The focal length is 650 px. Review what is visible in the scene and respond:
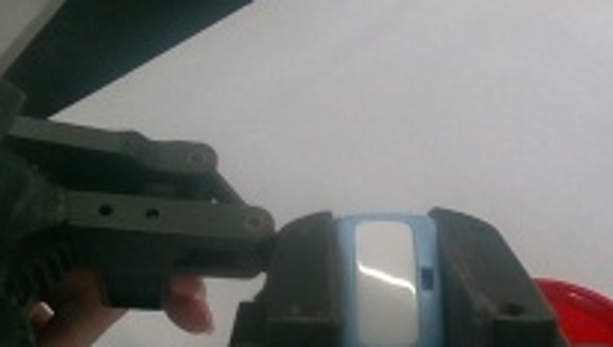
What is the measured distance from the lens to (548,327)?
72 millimetres

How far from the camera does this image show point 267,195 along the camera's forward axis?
33.0 cm

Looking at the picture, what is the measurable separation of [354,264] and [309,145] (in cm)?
26.5

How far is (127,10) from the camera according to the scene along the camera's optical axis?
1.107 metres

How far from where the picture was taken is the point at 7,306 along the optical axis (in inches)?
5.30

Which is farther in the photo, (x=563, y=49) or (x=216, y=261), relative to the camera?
(x=563, y=49)

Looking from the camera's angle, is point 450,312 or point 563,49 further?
point 563,49

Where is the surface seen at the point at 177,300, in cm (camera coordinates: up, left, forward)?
(-3.4, 3.4, 17.2)

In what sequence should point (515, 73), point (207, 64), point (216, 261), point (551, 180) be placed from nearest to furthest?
point (216, 261) → point (551, 180) → point (515, 73) → point (207, 64)

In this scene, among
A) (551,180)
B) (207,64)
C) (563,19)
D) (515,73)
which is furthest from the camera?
(207,64)

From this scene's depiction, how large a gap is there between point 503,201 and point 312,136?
123 mm

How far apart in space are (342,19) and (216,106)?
0.118 metres

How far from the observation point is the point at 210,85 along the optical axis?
0.449 metres

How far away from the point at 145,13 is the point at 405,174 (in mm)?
914

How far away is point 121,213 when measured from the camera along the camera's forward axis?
147 mm

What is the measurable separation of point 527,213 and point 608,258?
40 millimetres

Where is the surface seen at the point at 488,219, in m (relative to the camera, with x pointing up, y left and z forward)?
(-0.020, -0.077, 0.270)

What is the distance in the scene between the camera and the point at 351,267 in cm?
9.3

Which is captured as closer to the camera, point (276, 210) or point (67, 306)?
point (67, 306)

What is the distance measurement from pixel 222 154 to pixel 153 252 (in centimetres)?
22.5

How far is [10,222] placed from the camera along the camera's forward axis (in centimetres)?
13.6

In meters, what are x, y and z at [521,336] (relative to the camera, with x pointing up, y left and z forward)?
(-0.018, -0.024, 0.071)

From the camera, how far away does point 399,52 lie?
41.0 cm
